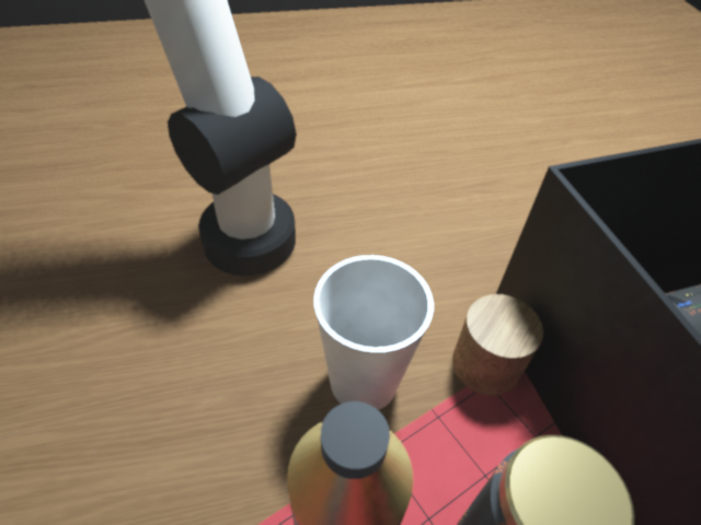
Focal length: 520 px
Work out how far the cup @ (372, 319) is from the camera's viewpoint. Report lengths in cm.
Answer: 41.7 cm
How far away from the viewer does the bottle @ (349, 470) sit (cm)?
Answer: 21.8 cm
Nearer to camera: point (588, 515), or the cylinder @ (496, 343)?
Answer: point (588, 515)
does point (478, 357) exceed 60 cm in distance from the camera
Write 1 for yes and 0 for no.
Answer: 0
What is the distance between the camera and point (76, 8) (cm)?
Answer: 80.0 cm
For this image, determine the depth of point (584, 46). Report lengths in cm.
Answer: 83.1 cm
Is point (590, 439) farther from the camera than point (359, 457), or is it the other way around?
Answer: point (590, 439)
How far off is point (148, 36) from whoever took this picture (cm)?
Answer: 79.8 cm
